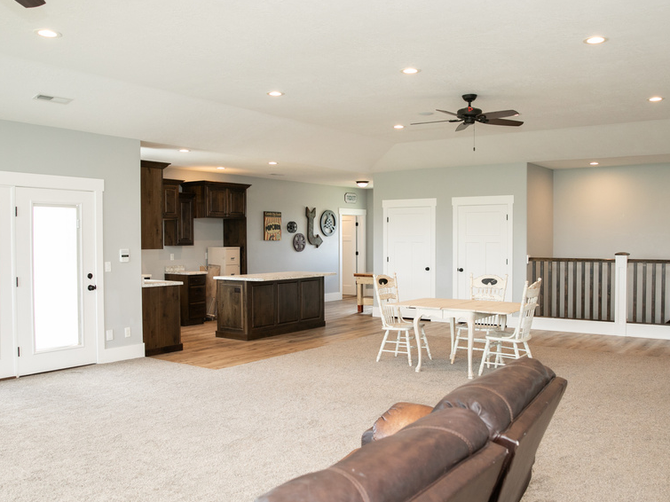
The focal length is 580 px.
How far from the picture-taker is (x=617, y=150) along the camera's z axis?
26.2 feet

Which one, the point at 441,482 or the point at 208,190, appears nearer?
the point at 441,482

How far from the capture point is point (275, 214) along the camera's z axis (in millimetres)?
11816

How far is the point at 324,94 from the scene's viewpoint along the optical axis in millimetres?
5913

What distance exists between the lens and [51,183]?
6.21m

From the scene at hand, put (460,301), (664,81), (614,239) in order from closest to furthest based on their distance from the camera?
(664,81) → (460,301) → (614,239)

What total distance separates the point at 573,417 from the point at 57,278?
5232 mm

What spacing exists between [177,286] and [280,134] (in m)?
2.39

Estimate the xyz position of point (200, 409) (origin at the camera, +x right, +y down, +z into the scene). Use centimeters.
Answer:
(-109, 129, 480)

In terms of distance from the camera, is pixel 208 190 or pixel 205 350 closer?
pixel 205 350

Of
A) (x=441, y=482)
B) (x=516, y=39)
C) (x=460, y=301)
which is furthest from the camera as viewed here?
(x=460, y=301)

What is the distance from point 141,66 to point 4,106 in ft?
5.13

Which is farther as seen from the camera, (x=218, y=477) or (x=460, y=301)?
(x=460, y=301)

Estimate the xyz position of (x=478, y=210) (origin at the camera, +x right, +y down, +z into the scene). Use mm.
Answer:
(2338, -656, 9312)

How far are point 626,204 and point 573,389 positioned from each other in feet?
17.6

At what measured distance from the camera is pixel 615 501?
2.97 m

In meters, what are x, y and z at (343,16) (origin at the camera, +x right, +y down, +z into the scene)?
(0.06, -1.51, 3.76)

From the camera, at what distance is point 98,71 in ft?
16.9

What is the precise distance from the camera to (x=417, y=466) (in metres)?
1.35

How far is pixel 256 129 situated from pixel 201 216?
334cm

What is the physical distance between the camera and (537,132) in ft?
25.7

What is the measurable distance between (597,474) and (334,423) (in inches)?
73.4

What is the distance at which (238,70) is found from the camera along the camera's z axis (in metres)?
5.09
